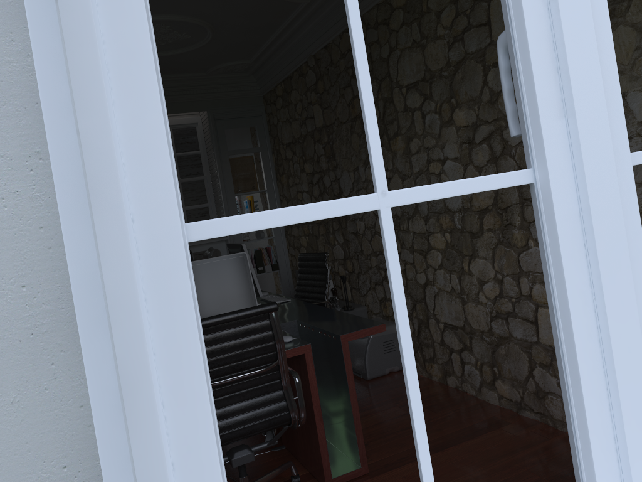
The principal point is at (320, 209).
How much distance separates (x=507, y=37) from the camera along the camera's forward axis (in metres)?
0.87

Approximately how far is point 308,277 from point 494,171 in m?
1.97

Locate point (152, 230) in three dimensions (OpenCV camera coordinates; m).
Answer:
(-0.19, 0.02, 0.61)

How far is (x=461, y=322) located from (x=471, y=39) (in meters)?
1.80

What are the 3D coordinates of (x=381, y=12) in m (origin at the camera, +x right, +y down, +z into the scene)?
(0.44, -1.42, 3.99)

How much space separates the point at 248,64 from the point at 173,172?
5532 mm

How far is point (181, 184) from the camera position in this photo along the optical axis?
6514 mm

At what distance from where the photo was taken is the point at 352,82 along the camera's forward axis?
178 inches

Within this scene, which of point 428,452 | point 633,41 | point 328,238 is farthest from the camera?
point 328,238

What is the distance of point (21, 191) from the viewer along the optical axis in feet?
2.20

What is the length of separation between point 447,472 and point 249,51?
4.14m

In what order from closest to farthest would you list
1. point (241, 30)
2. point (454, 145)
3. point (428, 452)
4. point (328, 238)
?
1. point (428, 452)
2. point (454, 145)
3. point (241, 30)
4. point (328, 238)

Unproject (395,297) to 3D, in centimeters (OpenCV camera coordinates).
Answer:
(10, 12, 75)

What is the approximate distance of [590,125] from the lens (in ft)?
2.82

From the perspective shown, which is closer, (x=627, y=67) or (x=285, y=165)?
(x=627, y=67)

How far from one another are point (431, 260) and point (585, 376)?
3.05 m

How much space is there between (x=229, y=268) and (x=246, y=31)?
2.62m

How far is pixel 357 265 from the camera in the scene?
4.97 meters

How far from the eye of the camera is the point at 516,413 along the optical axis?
329cm

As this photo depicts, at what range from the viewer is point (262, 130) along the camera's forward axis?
656 cm

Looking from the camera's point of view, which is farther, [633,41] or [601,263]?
[633,41]

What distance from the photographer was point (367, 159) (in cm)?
451

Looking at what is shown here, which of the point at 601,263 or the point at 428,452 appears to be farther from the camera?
the point at 601,263
